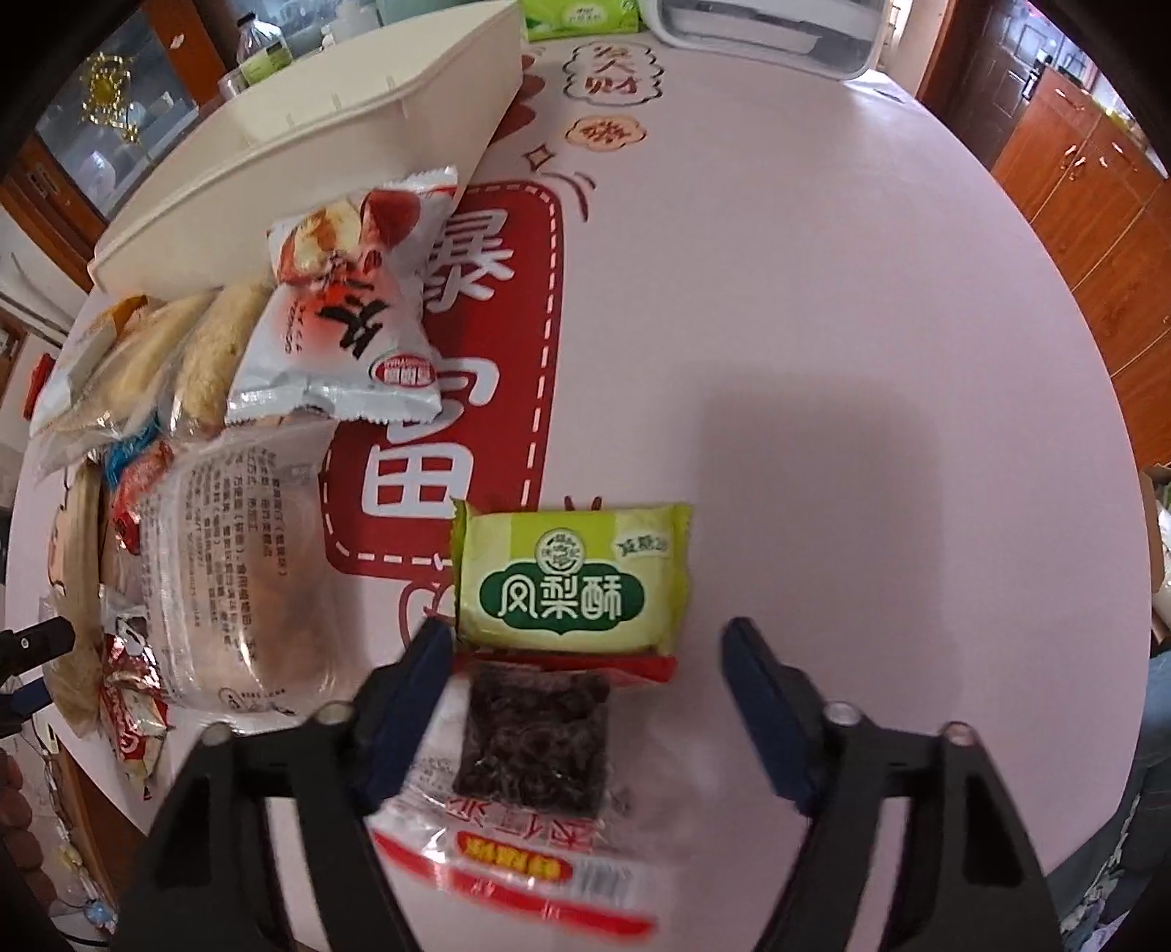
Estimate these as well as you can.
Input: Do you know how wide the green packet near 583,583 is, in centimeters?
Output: 3.9 centimeters
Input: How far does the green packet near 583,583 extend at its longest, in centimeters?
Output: 6.6 centimeters
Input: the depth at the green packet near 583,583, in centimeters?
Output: 12.0 centimeters
